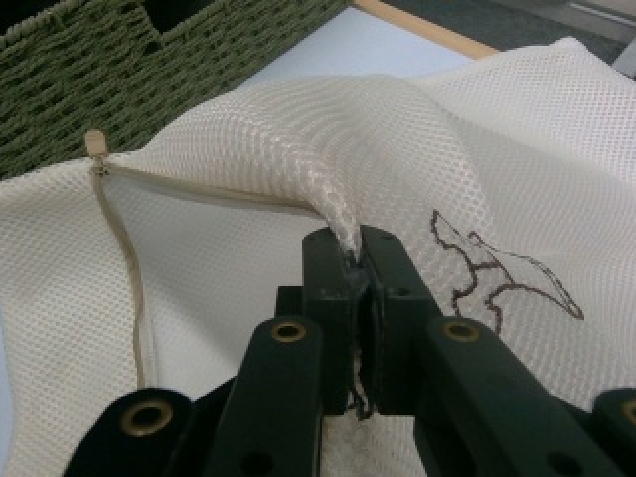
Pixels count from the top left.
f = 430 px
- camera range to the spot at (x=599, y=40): 1.344 m.
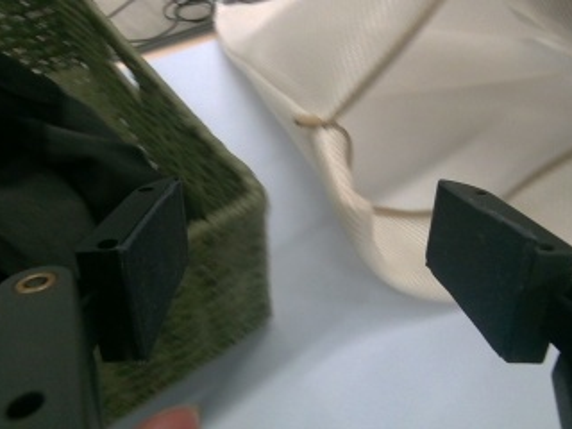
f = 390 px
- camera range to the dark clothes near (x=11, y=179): 0.210 m.
